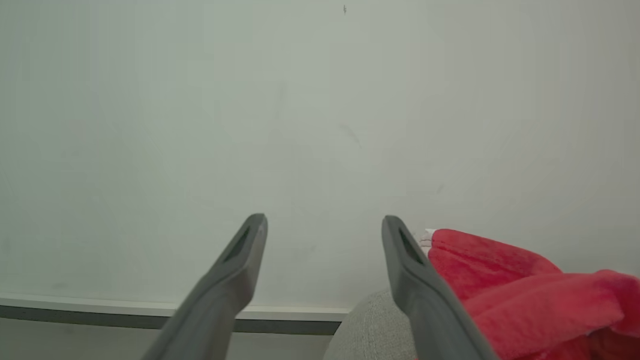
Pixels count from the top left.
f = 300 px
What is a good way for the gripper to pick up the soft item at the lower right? Pinch a raised fold and lift gently
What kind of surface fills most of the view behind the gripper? A plain, pale, smooth surface
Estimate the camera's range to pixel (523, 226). 50.0 cm.
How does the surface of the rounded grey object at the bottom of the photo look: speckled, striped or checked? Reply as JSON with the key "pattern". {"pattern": "speckled"}
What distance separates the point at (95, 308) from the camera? 55.2 cm.
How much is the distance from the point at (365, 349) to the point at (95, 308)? 59.3 cm.
